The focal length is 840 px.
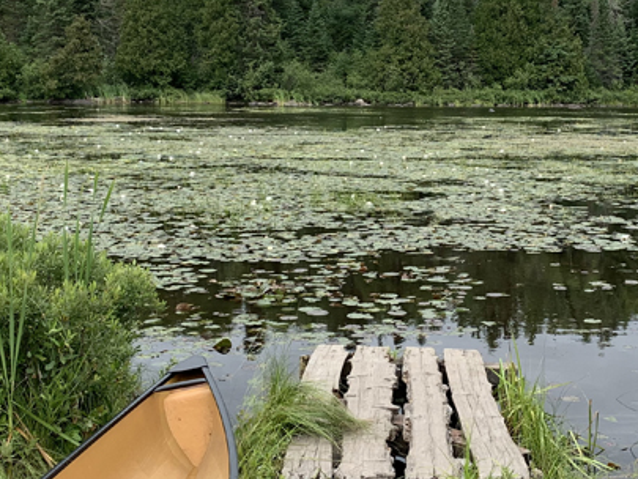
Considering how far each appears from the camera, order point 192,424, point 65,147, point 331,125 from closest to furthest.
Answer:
point 192,424, point 65,147, point 331,125

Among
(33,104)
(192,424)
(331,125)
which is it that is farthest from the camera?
(33,104)

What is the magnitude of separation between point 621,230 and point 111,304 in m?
7.26

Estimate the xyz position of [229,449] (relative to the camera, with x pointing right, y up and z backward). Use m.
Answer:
(-0.33, -0.80, -3.42)

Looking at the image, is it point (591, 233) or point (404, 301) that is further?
point (591, 233)

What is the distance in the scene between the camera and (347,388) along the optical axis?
5.07 metres

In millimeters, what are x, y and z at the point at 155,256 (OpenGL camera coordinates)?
(-1607, -146, -8873)

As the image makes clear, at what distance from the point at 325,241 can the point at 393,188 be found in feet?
13.4

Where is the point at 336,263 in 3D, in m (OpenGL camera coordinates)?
(0.19, -0.24, -8.57)

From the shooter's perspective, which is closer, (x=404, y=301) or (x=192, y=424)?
(x=192, y=424)

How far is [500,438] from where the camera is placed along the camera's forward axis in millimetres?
4213

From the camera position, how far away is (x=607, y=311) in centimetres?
697

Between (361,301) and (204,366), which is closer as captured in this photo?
(204,366)

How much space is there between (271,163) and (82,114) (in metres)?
21.5

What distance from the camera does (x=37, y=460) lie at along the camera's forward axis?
419 centimetres

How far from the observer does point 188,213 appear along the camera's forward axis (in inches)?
442

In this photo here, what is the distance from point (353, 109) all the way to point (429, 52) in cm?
1083

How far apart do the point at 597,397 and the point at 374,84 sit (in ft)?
156

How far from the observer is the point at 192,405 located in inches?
161

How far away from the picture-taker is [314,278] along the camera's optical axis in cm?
806

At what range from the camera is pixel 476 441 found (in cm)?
423

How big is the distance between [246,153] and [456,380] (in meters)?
14.2

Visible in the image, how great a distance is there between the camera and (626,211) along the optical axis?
1126 centimetres
